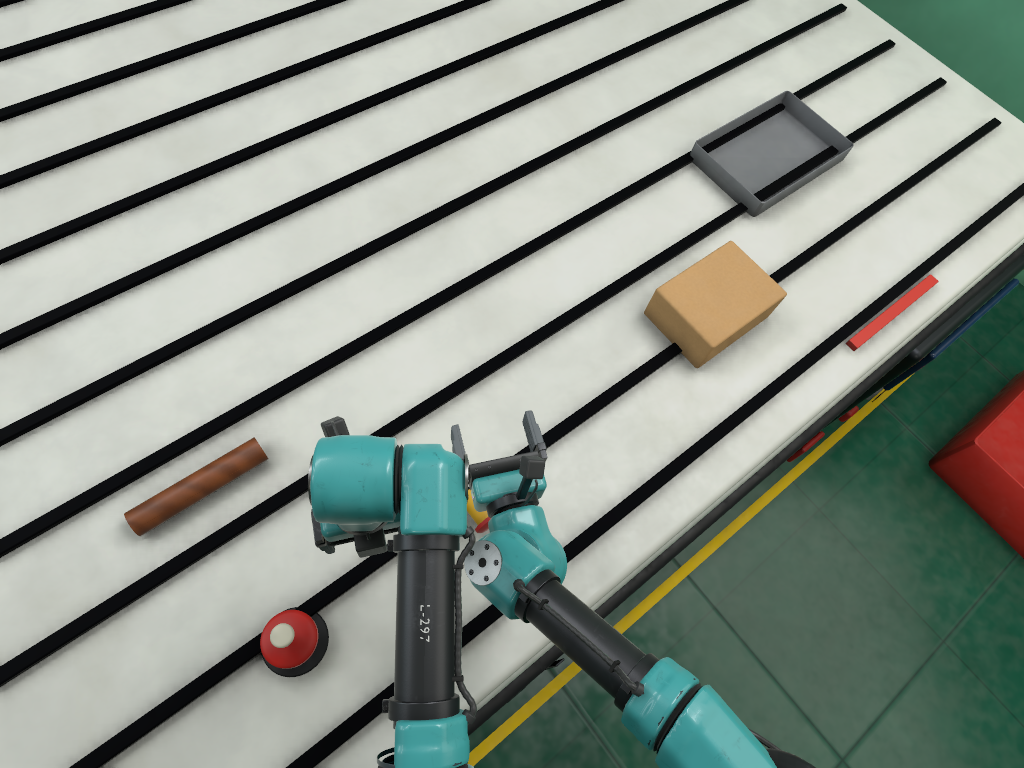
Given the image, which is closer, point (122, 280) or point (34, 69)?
point (122, 280)

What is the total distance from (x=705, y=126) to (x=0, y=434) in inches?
62.48

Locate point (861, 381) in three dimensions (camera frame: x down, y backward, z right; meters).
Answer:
(-0.005, -1.398, 0.755)

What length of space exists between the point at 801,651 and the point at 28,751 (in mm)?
1841

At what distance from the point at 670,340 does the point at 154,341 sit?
975 mm

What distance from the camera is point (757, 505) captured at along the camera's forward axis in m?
2.08

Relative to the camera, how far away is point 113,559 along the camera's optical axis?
1.01 metres

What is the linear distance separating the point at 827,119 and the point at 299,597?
1.65 m

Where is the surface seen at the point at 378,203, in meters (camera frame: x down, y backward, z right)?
(-0.384, -1.375, -0.284)

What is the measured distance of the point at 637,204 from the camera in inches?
57.19

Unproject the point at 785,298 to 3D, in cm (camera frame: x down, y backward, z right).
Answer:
(-18.2, -138.0, 58.3)

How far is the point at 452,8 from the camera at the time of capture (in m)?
1.66

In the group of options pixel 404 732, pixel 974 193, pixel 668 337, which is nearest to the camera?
pixel 404 732

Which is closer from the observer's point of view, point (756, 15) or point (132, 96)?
point (132, 96)

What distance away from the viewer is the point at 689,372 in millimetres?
1273

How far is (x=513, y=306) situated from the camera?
4.254 feet

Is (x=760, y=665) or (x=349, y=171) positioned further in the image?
(x=760, y=665)

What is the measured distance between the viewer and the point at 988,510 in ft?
6.92

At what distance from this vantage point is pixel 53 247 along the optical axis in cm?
124.4

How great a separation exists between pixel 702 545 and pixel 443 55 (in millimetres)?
1572

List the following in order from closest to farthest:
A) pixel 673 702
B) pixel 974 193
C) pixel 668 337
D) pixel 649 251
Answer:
pixel 673 702, pixel 668 337, pixel 649 251, pixel 974 193

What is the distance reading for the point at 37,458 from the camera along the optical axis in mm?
1065

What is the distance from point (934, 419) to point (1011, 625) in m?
0.69
